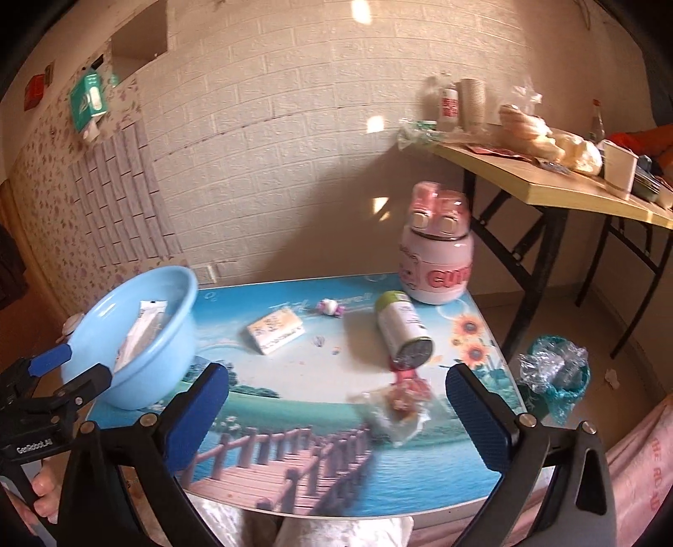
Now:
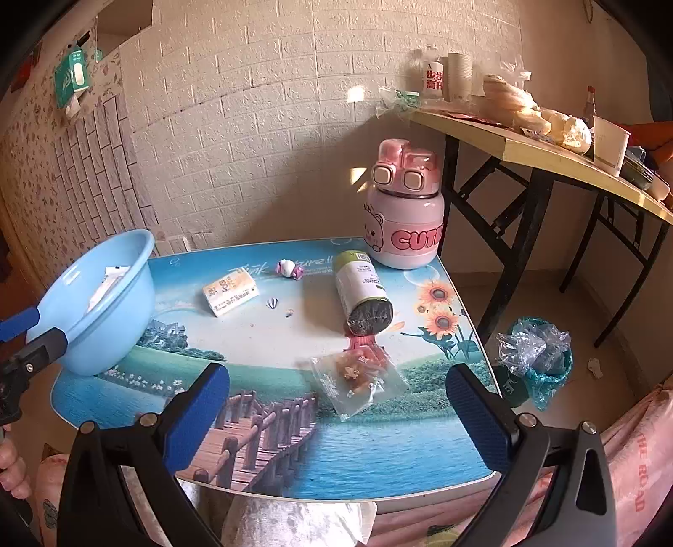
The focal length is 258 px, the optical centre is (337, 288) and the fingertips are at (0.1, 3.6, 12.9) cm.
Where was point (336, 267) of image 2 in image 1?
[379, 308]
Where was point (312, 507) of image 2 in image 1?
[362, 524]
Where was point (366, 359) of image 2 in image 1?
[412, 391]
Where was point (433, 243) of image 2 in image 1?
[464, 279]
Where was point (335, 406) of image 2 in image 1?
[389, 435]
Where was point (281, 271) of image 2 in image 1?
[324, 310]
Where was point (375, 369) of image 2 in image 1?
[420, 400]
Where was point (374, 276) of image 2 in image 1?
[416, 316]
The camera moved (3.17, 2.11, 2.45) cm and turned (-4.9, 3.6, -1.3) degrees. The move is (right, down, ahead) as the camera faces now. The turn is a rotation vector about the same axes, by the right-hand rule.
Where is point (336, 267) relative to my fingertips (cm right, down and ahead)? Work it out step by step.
Match in image 1: (379, 308)
Lens distortion: small
Without the rotation = (379, 308) rotated by (4.9, -3.6, 1.3) degrees = (362, 287)
Disparity in x = 362 − 336 = 26 px
Pixels from centre = 362 − 337 = 25 px
Depth = (focal length × move right − pixels from centre × move ahead) / disparity = (258 × 3.17 − 25 × 2.45) / 26 = (817.86 − 61.25) / 26 = 756.61 / 26 = 29.1 cm
Right of the camera = (x − centre x) × depth / focal length = (336 − 337) × 29.1 / 258 = -0.1 cm
Down from the camera = (y − centre y) × depth / focal length = (267 − 288) × 29.1 / 258 = -2.4 cm
Offset = (right, down, depth) − fingertips = (-0.1, -2.4, 29.1) − (0.1, 3.6, 12.9) = (-0.2, -6.0, 16.2) cm
If I closed now, would that point be between the fingertips? no
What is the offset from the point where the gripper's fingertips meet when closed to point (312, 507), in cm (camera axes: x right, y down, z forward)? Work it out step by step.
Match in image 1: (362, 524)
Lens distortion: too large to triangulate
Depth by eye ≈ 15.0 cm
Right of the camera ≈ -2.0 cm
Down from the camera ≈ 17.5 cm
Offset = (right, down, depth) − fingertips = (-2.0, 17.5, 15.0) − (0.1, 3.6, 12.9) = (-2.1, 13.9, 2.1) cm
If I closed now, would that point be between the fingertips? no
